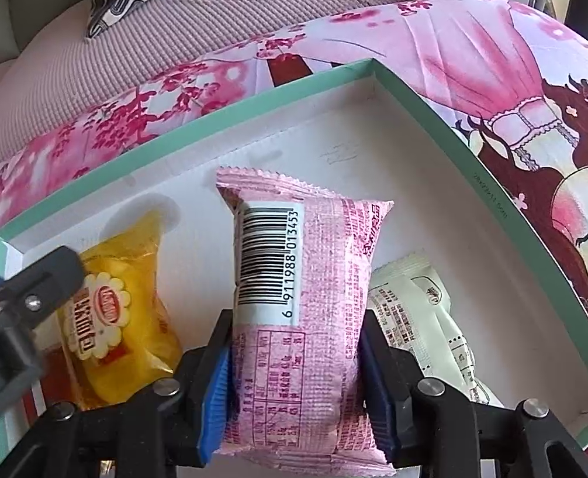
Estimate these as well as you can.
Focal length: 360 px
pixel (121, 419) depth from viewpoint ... 2.8 inches
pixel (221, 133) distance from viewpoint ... 8.2 inches
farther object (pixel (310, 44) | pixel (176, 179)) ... pixel (310, 44)
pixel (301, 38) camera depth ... 10.7 inches
